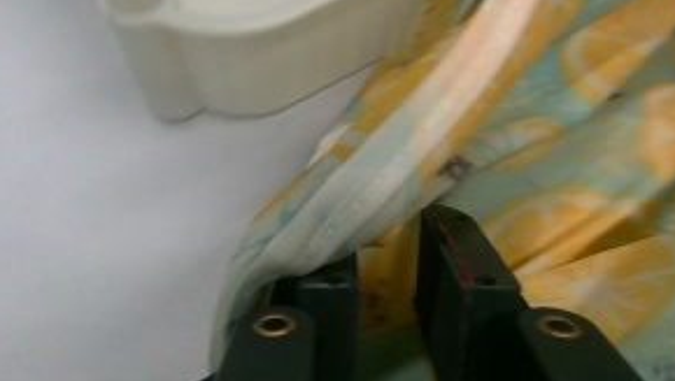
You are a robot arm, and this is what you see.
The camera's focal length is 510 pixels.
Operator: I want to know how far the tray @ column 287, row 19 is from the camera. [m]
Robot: Around 0.11 meters.
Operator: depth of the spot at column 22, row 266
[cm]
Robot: The camera is 12 centimeters from the spot at column 22, row 266.
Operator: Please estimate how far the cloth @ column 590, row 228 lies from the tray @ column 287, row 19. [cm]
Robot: They're about 8 centimeters apart.
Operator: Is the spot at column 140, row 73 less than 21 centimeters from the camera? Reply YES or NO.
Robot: YES
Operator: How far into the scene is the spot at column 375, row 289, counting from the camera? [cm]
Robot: Maybe 10 centimeters.
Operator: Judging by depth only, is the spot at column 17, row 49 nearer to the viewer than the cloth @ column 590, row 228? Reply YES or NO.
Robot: NO
